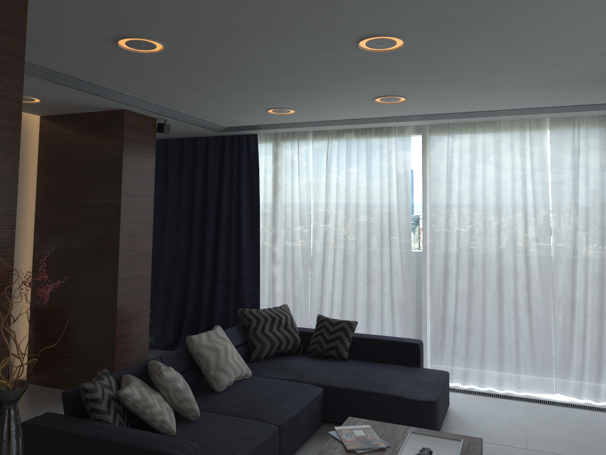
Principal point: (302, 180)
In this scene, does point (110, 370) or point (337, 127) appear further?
point (337, 127)

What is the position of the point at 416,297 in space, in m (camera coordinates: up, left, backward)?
(-1.21, -1.18, -5.41)

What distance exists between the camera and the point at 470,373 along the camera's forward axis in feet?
16.4

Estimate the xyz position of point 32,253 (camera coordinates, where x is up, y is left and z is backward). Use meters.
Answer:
(-0.70, 2.60, -5.02)

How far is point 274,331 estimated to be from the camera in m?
4.80

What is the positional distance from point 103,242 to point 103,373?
6.09 feet

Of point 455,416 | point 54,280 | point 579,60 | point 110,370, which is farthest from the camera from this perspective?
point 54,280

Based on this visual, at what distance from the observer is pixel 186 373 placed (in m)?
3.85

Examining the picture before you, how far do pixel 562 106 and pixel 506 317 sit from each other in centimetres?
200

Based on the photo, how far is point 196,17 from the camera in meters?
2.55

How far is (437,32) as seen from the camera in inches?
107

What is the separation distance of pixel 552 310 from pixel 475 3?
3484 millimetres

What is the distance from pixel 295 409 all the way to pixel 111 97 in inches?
110

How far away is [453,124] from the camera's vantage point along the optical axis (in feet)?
17.1

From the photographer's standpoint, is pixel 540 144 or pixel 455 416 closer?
pixel 455 416

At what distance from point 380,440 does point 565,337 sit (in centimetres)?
266

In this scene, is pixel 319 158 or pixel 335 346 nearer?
pixel 335 346

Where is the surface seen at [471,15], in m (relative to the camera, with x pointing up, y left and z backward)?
(0.78, -0.80, -2.48)

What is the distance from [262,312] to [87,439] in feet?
7.90

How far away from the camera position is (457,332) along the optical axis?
5082 millimetres

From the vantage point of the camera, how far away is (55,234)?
4934 mm

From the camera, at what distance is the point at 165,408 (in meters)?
3.09

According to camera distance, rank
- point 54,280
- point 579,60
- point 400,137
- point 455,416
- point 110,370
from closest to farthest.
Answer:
1. point 579,60
2. point 455,416
3. point 110,370
4. point 54,280
5. point 400,137
